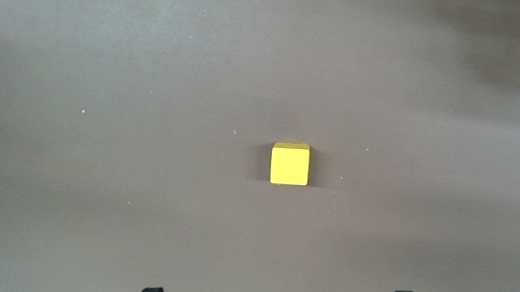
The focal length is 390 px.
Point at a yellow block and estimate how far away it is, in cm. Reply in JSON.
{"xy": [289, 159], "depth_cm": 51.5}
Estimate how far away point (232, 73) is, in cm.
54.7
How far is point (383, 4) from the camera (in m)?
0.526
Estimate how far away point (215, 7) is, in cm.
53.1
